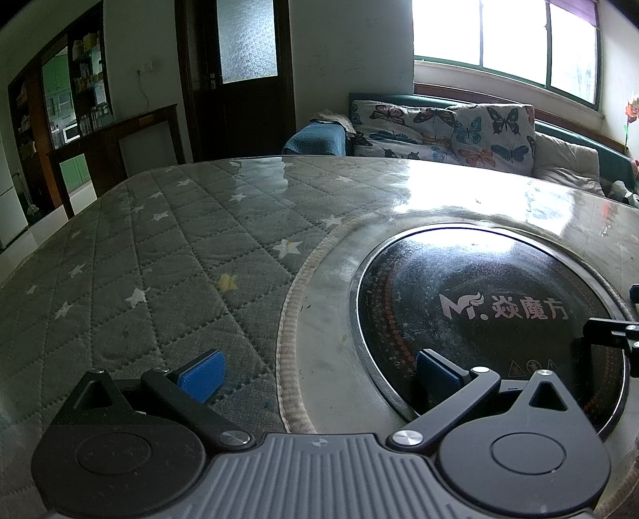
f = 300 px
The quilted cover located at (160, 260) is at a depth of 0.243 m.
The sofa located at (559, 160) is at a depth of 1.263 m.
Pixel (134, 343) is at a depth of 0.166 m.
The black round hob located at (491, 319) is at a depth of 0.176 m.
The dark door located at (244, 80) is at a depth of 1.807 m.
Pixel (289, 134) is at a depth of 1.860 m.
